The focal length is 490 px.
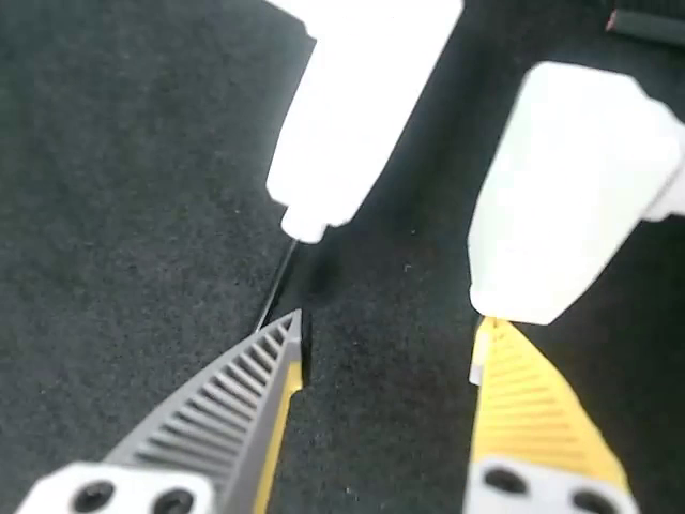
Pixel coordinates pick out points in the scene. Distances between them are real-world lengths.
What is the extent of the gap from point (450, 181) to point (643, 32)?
0.049 meters

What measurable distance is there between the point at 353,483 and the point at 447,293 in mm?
65

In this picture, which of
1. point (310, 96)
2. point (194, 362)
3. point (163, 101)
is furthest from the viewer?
point (194, 362)

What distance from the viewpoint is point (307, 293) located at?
12.4 cm

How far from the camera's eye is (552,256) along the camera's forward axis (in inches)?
3.68

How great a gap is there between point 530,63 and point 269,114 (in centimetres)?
5.7

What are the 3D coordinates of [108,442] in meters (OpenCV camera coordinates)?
(-0.065, 0.056, 0.142)

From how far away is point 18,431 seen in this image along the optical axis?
0.468ft

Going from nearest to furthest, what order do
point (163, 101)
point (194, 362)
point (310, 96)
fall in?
point (310, 96) → point (163, 101) → point (194, 362)

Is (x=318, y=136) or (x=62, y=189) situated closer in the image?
(x=318, y=136)

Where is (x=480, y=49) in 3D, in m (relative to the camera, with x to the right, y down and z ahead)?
(0.032, -0.043, 0.104)

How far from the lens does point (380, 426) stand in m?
0.136

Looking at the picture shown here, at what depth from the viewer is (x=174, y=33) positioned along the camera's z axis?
10.6 cm

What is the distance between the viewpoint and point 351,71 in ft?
0.278

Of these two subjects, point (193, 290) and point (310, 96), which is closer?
point (310, 96)

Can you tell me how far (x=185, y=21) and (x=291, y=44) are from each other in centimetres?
2.3

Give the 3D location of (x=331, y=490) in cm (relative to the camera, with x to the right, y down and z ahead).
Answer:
(0.0, 7.0, 14.4)

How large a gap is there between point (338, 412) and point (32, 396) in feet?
0.285

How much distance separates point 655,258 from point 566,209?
1.78 inches

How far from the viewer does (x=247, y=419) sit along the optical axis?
90mm

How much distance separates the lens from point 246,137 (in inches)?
4.42

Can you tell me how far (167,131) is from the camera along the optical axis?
11.3 cm
